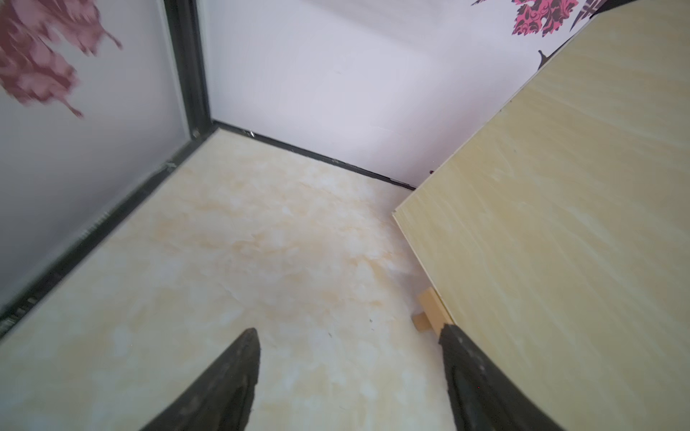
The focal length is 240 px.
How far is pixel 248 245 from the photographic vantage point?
30.2cm

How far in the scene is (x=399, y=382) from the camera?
0.247 meters

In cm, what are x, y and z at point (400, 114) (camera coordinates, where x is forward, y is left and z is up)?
(42.9, -9.5, 15.4)

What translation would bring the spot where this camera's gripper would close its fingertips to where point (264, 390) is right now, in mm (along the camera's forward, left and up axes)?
(119, 74, -103)

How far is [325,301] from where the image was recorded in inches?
11.08

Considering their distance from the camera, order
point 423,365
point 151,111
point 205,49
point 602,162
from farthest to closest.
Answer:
point 205,49 > point 151,111 > point 423,365 > point 602,162

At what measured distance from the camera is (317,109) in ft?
1.435

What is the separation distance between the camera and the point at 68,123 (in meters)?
0.263

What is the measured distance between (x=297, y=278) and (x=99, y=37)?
1.107 feet

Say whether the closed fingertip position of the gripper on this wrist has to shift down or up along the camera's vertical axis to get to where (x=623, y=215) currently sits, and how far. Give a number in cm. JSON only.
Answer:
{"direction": "up", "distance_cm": 4.4}

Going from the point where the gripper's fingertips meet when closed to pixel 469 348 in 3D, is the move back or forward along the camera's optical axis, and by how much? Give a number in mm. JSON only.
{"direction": "back", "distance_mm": 17}

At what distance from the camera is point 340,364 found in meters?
0.244

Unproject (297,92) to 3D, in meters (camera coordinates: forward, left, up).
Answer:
(0.421, 0.087, 0.187)

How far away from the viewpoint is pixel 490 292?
0.757 ft

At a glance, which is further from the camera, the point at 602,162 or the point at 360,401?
the point at 360,401

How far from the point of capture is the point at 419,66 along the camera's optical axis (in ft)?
1.245

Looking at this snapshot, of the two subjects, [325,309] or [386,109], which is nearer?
[325,309]

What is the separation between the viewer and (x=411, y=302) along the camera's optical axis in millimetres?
312

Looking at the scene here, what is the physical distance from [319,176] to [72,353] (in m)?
0.333

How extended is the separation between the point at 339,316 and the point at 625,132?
0.296 m

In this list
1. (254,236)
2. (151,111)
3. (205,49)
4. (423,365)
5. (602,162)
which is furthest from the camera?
(205,49)

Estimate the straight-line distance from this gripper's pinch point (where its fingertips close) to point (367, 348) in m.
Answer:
0.190

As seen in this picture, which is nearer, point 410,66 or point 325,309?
point 325,309

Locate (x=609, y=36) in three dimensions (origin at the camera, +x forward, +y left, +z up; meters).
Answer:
(0.207, -0.226, 0.138)

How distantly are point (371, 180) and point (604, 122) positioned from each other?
310 mm

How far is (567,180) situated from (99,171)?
0.520 metres

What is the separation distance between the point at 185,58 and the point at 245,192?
0.224 meters
